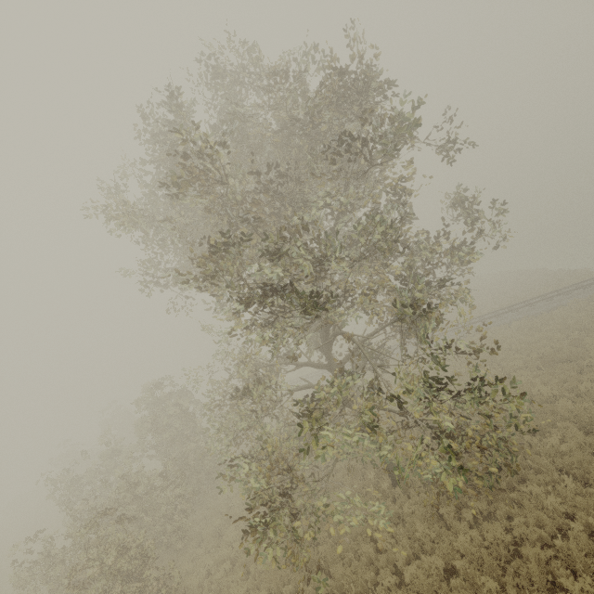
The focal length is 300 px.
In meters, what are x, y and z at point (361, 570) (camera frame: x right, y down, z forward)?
(1.87, 7.94, 8.62)

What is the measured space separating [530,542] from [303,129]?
12353 millimetres

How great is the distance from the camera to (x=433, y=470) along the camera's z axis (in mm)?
7777

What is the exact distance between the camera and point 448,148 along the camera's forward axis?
8180mm

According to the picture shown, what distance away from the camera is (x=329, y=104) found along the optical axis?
25.5 feet

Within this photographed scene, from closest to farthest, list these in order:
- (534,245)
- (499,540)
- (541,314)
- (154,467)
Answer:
(499,540) → (541,314) → (154,467) → (534,245)

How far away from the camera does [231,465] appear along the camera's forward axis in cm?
902

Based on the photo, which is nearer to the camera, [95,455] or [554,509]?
[554,509]

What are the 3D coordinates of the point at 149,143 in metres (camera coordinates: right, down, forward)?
(-5.42, -5.66, 10.94)

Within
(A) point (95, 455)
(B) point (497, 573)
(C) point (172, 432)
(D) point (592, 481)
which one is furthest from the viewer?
(A) point (95, 455)

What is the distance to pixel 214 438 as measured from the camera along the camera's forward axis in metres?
12.7

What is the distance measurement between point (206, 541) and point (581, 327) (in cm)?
2323

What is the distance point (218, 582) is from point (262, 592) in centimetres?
249

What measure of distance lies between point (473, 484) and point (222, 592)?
31.4 ft

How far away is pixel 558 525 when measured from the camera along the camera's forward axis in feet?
25.8

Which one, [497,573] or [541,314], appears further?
[541,314]

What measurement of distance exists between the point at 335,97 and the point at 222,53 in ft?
13.9

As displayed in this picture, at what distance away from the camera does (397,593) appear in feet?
24.2

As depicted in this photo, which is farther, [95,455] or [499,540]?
[95,455]

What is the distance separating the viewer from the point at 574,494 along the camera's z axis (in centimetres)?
834

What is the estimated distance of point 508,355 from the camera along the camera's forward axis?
18.3 meters

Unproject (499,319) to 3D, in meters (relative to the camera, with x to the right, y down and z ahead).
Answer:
(17.14, 1.92, 25.11)
